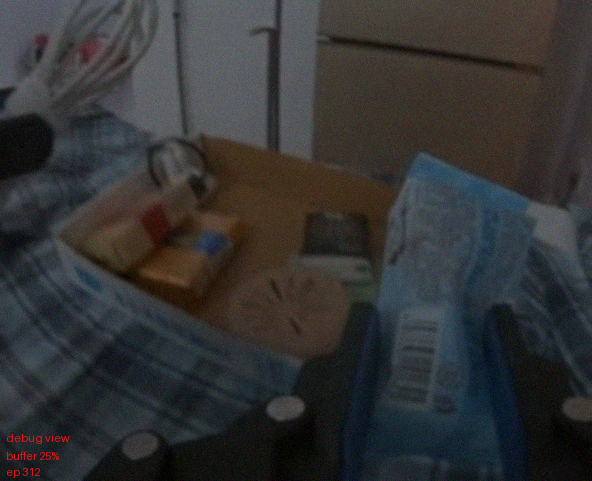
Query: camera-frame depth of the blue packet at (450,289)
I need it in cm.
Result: 11.2
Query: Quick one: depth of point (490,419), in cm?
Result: 10.1
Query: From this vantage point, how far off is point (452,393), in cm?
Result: 10.1
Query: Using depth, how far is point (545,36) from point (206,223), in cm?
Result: 88.7
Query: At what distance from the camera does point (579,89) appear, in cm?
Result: 136.6
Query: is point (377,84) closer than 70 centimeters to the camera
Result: nope
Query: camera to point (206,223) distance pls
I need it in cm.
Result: 36.9
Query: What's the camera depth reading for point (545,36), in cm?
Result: 87.3
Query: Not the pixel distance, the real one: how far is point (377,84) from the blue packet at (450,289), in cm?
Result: 103.0
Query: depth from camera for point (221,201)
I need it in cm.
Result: 42.5
